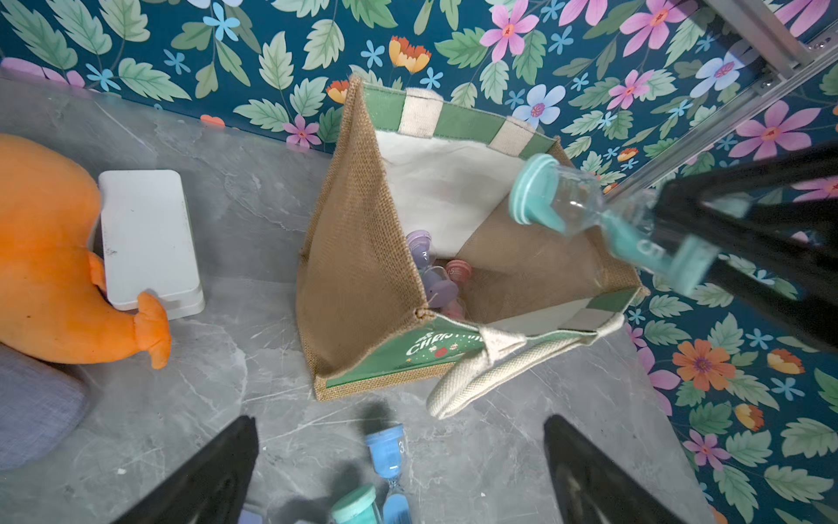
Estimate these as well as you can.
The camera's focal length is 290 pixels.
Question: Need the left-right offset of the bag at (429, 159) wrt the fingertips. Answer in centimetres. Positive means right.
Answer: 2.5

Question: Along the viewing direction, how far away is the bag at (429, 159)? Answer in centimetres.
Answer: 30.4

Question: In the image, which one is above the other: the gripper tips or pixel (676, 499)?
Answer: the gripper tips

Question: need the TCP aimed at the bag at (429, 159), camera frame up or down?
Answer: up

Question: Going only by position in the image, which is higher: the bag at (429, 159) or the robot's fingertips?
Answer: the bag at (429, 159)

